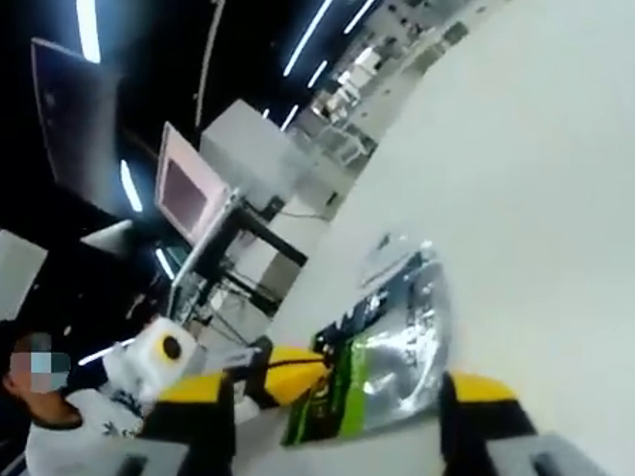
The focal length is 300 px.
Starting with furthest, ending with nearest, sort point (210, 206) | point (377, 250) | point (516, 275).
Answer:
point (210, 206) > point (377, 250) > point (516, 275)

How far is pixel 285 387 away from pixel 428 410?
12.4 centimetres

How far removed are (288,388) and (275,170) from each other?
4550 mm

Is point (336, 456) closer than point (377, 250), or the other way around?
point (336, 456)

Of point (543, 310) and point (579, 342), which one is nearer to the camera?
point (579, 342)

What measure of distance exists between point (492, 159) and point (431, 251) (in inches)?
3.62

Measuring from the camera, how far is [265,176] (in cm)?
449.6

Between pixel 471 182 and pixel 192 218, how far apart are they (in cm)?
70.4

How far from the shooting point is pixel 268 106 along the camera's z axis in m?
5.047

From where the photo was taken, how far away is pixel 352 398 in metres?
0.166

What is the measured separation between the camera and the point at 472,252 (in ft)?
0.524

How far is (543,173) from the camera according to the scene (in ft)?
0.450

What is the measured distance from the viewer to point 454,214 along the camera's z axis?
20.5cm

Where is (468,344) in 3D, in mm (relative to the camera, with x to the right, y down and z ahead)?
(71, 50, 121)

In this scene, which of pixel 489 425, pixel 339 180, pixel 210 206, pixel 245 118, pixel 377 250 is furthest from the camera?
pixel 245 118

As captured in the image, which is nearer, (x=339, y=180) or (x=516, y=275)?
(x=516, y=275)

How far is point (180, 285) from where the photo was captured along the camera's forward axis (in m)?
0.470

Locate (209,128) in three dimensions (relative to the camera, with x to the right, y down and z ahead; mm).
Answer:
(-1790, -1804, 4428)

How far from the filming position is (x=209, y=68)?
10.585 ft

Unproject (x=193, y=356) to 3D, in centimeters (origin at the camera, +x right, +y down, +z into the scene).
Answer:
(-11.5, 10.7, 24.1)

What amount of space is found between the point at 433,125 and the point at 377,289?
290 mm

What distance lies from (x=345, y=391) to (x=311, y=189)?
4.553 metres

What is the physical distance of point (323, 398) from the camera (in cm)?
19.4
